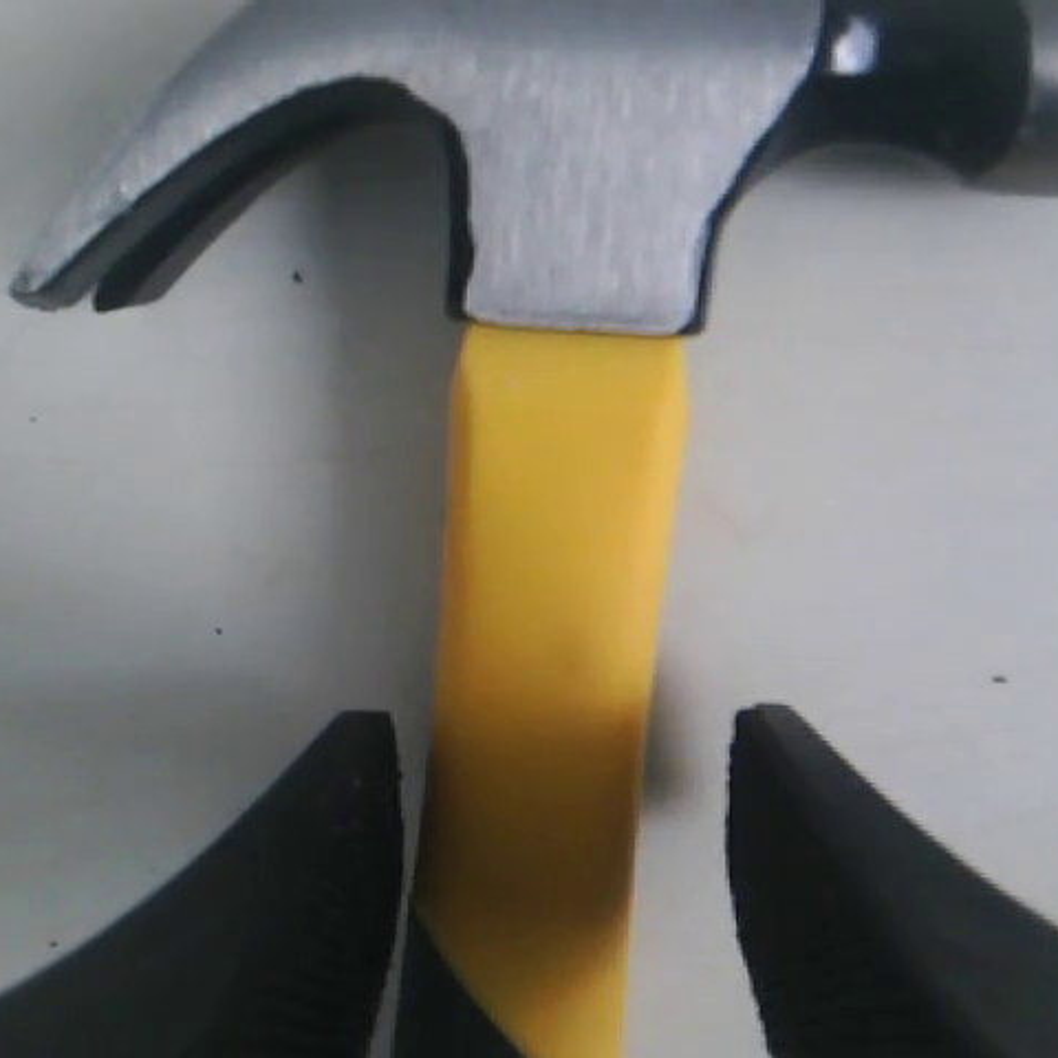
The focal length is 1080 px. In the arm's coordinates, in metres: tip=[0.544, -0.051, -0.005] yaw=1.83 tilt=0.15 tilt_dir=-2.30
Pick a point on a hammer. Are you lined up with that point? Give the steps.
Hammer: pixel (552, 660)
Going straight down, the gripper lands at: (568, 790)
Offset right in the image ~ -0.002 m
Offset up in the image ~ 0.018 m
Image right, in the arm's axes = (cos(yaw), sin(yaw)) = (cos(1.83), sin(1.83)) = (-0.256, 0.967)
Image up, in the arm's axes = (-sin(yaw), cos(yaw)) = (-0.967, -0.256)
Move = offset right * image right + offset up * image up = -0.002 * (-0.256, 0.967) + 0.018 * (-0.967, -0.256) = (-0.017, -0.007) m
New position = tip + move = (0.544, -0.051) + (-0.017, -0.007) = (0.527, -0.058) m
Distance to move = sqrt((-0.017)**2 + (-0.007)**2) = 0.018 m
Lined up (within 0.02 m)? 0.018 < 0.02, so yes
